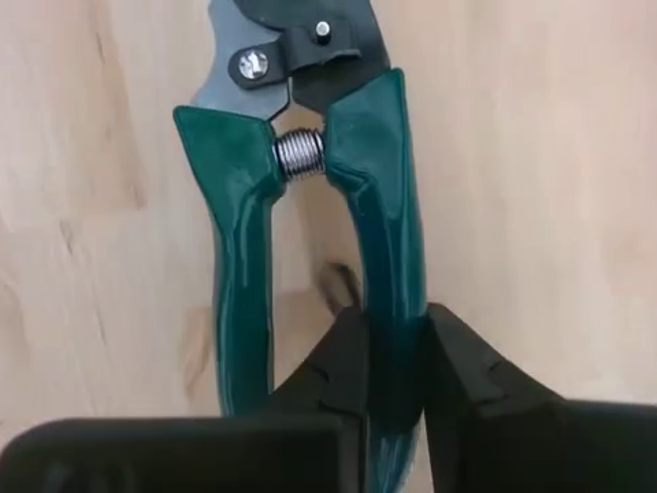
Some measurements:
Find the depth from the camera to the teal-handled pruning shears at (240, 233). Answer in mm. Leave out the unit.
91
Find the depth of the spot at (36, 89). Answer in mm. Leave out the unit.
137
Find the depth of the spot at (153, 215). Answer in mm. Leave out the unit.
138
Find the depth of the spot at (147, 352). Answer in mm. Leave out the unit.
141
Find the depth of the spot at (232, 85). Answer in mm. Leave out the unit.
93
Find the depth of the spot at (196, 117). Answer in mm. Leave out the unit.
91
